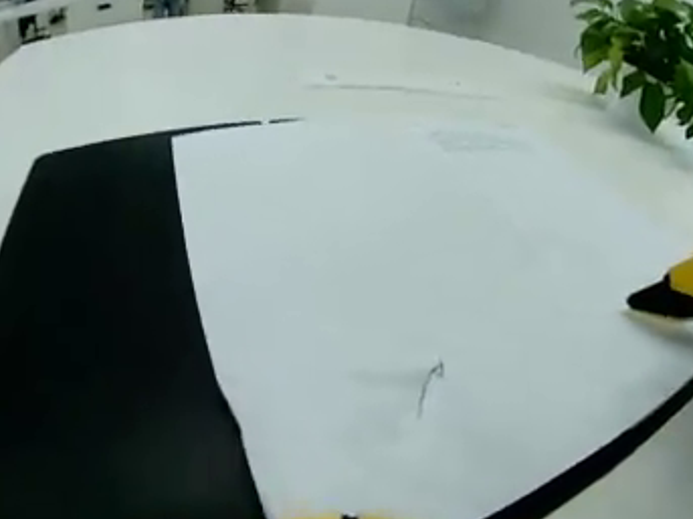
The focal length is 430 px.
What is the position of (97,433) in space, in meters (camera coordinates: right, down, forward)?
(-0.087, 0.057, 0.120)

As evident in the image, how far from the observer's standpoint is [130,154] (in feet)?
0.88

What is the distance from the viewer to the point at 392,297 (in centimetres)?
18.8

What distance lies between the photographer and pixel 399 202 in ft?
0.82

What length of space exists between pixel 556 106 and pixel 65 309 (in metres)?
0.73

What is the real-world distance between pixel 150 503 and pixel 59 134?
1.045ft

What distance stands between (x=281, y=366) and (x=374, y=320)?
4.5 centimetres

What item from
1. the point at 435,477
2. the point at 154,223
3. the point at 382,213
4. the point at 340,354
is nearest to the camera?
the point at 435,477

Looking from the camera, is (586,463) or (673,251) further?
(673,251)

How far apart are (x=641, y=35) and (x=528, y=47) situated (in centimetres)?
234.2

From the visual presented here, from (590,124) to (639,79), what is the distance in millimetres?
208

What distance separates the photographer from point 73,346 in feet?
0.48

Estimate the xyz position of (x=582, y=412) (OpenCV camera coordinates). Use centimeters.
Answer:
(10.0, 6.1, 15.0)

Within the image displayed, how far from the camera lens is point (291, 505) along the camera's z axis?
4.43 inches

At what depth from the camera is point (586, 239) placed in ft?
0.85

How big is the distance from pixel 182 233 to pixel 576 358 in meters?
0.20

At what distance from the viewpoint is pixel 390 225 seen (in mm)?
232

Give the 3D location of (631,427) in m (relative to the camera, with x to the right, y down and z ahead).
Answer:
(0.131, 0.072, 0.151)

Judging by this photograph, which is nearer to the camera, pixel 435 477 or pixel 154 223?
pixel 435 477

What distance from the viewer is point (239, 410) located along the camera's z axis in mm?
136

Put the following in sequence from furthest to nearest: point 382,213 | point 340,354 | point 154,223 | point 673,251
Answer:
1. point 673,251
2. point 382,213
3. point 154,223
4. point 340,354

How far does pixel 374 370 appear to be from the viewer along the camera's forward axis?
157 millimetres
